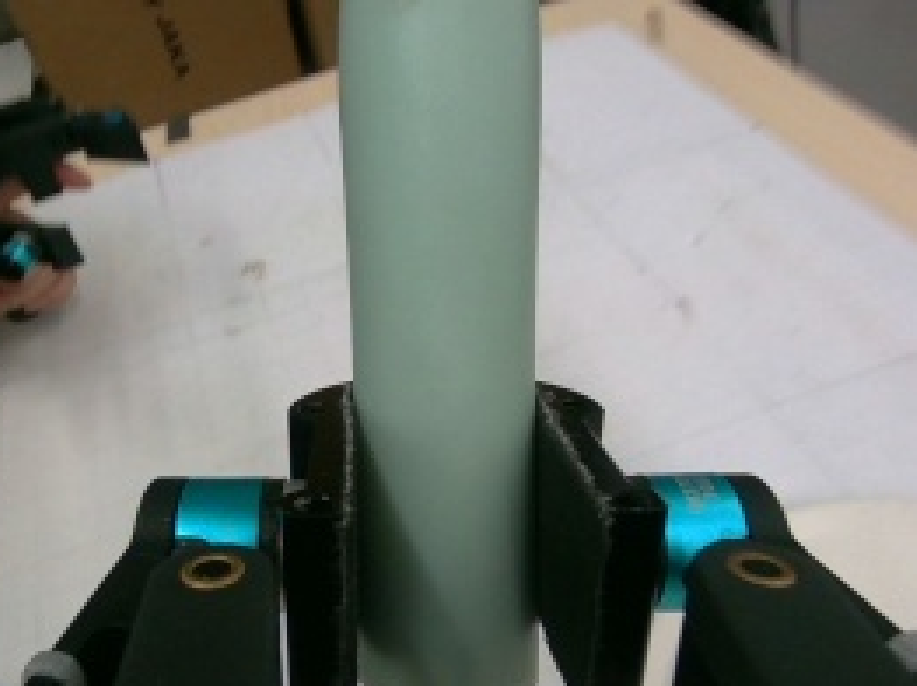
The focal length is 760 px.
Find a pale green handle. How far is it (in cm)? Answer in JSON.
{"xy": [439, 57], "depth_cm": 8.3}
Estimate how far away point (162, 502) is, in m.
0.084
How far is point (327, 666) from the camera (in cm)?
7.9
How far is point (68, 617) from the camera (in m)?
0.344
